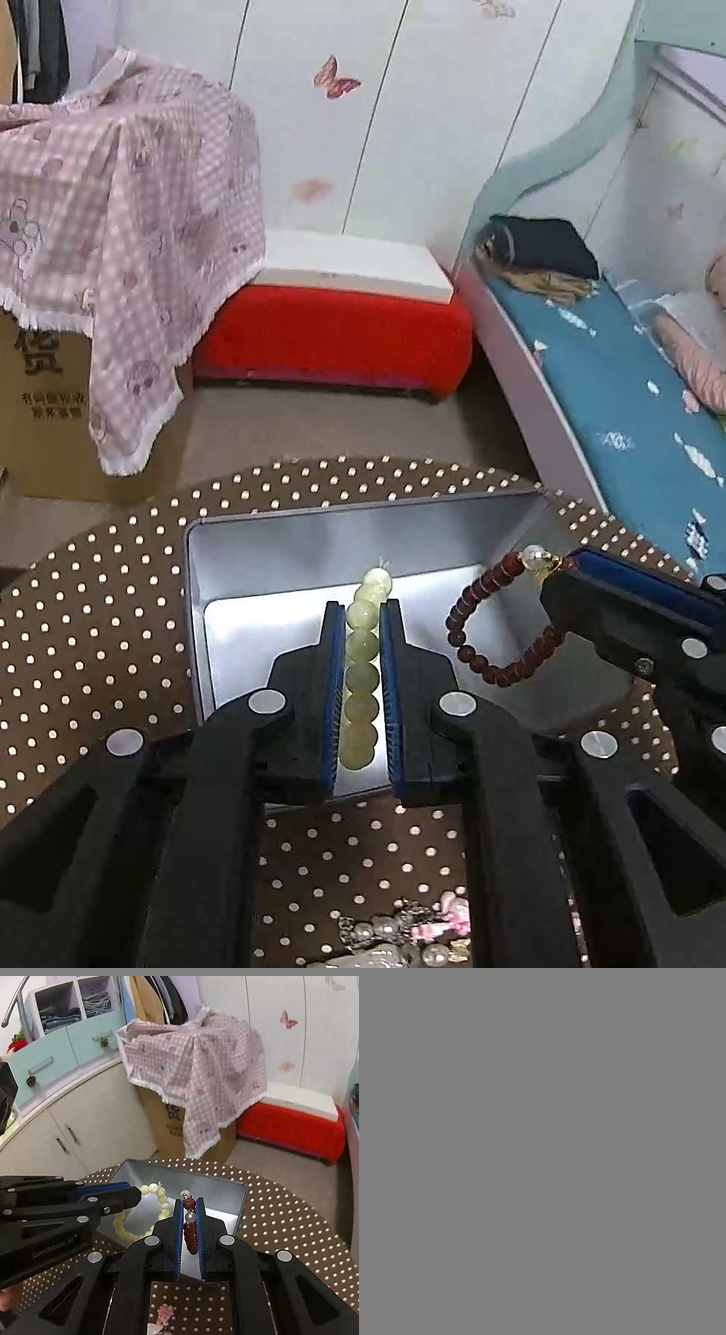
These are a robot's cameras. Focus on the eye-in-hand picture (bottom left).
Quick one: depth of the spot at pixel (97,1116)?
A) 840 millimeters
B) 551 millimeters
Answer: A) 840 millimeters
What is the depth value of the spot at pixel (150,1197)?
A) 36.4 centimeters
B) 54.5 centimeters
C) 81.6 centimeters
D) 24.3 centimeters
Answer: D) 24.3 centimeters
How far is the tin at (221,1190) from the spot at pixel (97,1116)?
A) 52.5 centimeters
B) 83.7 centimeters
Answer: B) 83.7 centimeters
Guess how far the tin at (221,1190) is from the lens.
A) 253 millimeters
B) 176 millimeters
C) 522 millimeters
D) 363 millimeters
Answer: B) 176 millimeters
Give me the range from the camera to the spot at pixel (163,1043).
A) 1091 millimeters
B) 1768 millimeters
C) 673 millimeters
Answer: C) 673 millimeters
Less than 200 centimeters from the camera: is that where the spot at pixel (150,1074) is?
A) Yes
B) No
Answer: A) Yes
